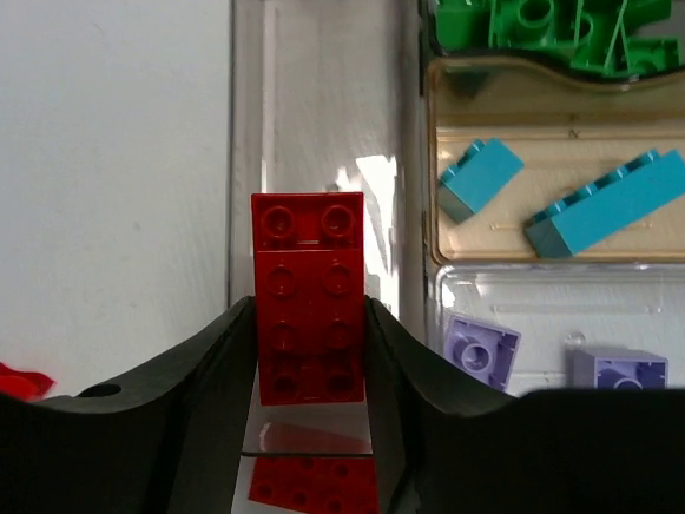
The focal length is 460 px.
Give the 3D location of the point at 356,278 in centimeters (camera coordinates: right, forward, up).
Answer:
(0.4, 13.8, -0.6)

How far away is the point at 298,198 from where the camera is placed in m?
0.138

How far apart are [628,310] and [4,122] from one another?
0.344m

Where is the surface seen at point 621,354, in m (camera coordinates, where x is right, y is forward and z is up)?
(0.126, 0.209, -0.044)

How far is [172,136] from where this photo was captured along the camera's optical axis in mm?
245

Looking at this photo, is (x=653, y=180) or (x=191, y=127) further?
(x=191, y=127)

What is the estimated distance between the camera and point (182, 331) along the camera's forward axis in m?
0.236

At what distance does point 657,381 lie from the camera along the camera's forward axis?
0.665 feet

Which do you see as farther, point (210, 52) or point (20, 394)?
point (210, 52)

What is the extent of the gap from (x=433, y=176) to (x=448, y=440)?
14.0 centimetres

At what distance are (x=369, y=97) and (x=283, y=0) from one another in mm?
73

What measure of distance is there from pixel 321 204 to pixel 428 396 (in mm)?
78

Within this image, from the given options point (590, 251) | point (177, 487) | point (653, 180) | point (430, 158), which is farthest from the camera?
point (590, 251)

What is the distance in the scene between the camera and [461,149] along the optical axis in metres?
0.237

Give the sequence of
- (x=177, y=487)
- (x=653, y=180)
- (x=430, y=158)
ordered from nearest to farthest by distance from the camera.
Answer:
(x=177, y=487) → (x=430, y=158) → (x=653, y=180)

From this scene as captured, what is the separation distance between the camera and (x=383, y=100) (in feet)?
0.798

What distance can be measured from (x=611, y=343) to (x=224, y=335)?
0.203 m

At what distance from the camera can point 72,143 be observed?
0.246 m

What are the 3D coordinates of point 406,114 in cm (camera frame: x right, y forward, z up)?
(3.3, 24.2, 7.4)

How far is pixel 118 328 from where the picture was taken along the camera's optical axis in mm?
237

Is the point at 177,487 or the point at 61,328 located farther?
the point at 61,328

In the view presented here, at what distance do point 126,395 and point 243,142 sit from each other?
0.192m

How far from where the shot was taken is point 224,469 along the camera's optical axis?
0.305 feet
